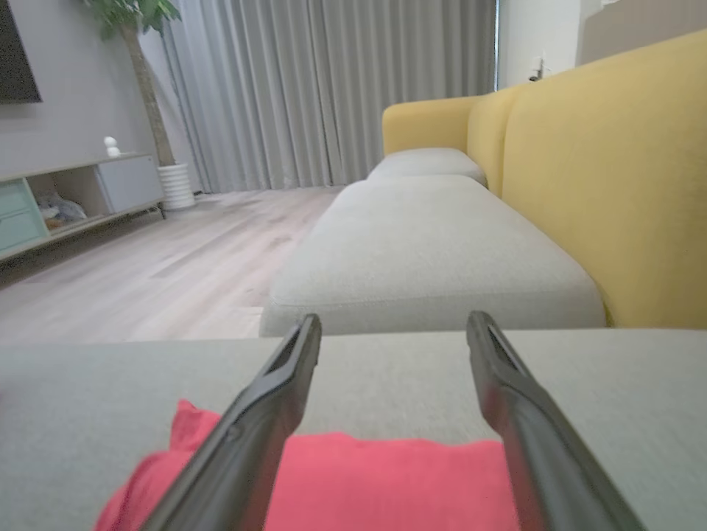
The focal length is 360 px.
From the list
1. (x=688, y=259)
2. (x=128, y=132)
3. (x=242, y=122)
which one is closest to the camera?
(x=688, y=259)

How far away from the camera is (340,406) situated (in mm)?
278

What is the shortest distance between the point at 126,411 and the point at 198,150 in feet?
13.393

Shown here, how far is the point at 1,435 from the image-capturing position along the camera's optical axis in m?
0.298

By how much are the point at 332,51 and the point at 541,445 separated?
3.871 m

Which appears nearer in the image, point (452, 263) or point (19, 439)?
point (19, 439)

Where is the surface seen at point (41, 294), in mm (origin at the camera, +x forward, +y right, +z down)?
(1753, -1429, 136)

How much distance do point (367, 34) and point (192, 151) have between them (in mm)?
2066

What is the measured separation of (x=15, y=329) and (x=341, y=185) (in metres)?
2.765

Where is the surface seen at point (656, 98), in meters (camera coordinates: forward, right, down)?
(0.462, 0.412, -0.229)

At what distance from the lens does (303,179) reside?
3.860m

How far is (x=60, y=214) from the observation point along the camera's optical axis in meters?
2.379

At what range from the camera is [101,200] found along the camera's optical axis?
2510 mm

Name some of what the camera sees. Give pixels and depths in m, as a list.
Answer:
- yellow backrest [690,184]: 0.401 m
- potted plant [131,22]: 2.940 m
- low media cabinet [4,214]: 1.906 m

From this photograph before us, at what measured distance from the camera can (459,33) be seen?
3166mm

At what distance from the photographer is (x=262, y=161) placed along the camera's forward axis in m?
3.870

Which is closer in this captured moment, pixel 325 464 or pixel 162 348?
pixel 325 464

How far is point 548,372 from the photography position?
11.50 inches
